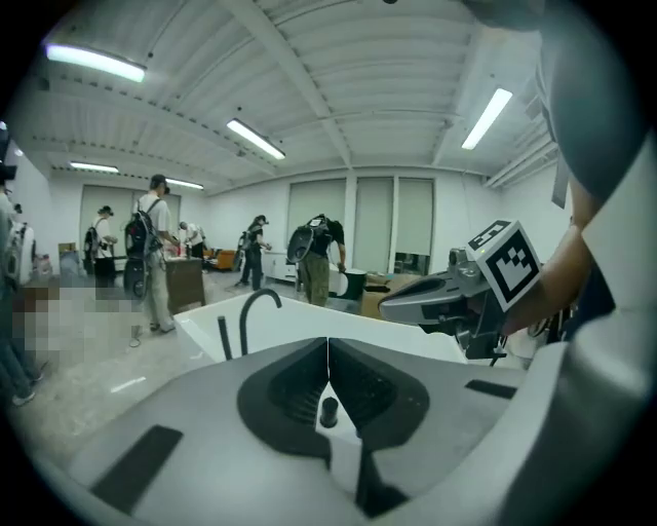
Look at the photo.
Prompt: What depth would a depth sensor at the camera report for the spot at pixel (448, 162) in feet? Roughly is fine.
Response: About 8 feet.

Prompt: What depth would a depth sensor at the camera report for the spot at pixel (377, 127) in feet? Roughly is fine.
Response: About 7 feet.

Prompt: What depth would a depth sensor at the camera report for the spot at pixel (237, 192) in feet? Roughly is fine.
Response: About 15 feet.

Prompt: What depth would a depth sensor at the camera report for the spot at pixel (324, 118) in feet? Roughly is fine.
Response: About 6 feet.

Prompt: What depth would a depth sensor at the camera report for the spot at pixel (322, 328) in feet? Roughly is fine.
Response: About 3 feet.

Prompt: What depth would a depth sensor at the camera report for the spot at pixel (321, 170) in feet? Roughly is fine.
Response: About 11 feet.

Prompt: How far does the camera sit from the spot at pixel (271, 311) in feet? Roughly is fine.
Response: About 4 feet.

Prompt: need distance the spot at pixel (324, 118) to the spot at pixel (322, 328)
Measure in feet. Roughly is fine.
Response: About 8 feet.

